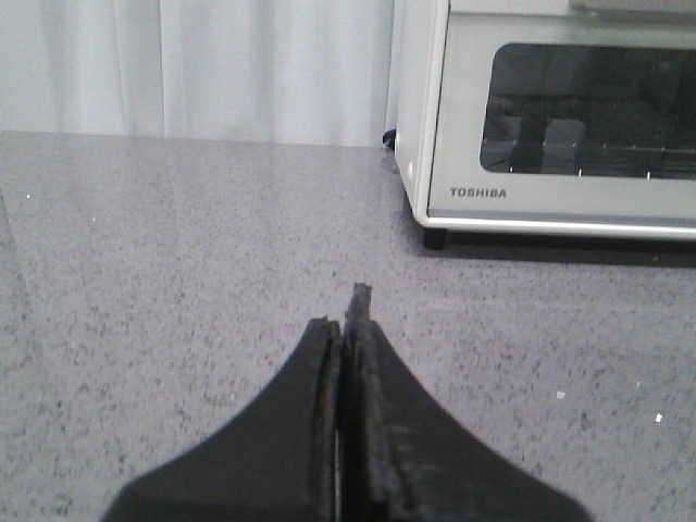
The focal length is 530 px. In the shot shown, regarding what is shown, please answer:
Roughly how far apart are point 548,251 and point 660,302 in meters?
0.09

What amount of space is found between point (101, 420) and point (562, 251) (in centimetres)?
34.4

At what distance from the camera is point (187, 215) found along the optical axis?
47.8 centimetres

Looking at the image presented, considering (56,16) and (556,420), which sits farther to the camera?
(56,16)

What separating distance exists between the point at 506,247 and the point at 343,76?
402 millimetres

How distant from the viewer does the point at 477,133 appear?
0.37 meters

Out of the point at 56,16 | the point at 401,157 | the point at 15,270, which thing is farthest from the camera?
the point at 56,16

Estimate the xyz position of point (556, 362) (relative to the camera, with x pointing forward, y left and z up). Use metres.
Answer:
(0.285, -0.110, -0.067)

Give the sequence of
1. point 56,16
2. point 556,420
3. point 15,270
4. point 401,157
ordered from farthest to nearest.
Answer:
point 56,16 > point 401,157 > point 15,270 > point 556,420

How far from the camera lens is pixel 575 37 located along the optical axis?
34.6cm

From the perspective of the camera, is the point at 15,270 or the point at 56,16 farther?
the point at 56,16

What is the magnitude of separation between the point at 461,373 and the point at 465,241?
6.82 inches

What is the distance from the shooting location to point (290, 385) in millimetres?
88

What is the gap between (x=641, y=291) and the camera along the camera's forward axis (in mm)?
368

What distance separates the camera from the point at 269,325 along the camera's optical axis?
0.31 m

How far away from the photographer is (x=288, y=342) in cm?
29.5

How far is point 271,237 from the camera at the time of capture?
438 mm

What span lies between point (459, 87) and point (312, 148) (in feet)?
1.33

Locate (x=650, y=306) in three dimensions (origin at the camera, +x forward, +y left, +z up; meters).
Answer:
(0.350, -0.196, -0.045)

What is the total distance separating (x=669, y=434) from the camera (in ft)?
0.78

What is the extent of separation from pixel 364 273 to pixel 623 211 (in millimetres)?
195

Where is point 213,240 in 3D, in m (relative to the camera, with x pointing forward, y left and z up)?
(0.426, 0.108, -0.003)
